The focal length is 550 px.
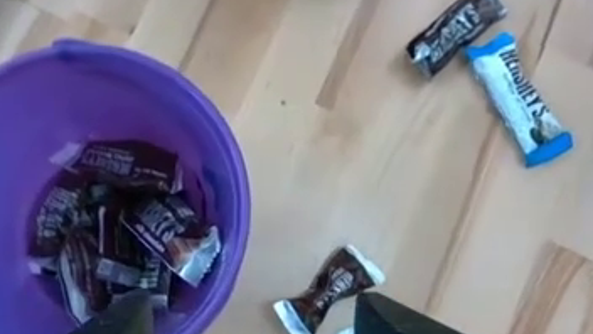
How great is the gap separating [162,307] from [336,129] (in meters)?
0.166

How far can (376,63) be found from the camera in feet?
1.299

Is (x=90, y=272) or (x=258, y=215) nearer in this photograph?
(x=90, y=272)

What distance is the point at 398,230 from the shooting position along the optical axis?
0.371 meters

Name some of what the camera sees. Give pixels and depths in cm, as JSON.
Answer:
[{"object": "purple basket", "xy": [76, 198], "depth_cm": 30.9}]

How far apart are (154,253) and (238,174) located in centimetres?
9.4

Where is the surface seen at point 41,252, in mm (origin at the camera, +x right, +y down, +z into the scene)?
(-154, 51, 308)

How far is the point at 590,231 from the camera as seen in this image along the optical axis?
0.398 metres

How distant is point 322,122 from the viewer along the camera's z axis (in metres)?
0.378

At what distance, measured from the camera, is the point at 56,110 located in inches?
10.96

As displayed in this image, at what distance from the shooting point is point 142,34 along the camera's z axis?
0.367m

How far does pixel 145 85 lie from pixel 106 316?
0.190 m

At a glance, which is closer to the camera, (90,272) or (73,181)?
(90,272)

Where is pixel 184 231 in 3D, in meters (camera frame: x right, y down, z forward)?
(-0.058, 0.033, 0.276)

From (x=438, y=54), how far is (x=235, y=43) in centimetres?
13.6

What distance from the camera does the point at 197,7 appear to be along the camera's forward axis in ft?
1.246

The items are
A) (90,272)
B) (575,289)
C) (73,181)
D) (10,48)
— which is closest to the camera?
(90,272)

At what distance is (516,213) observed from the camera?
15.38 inches
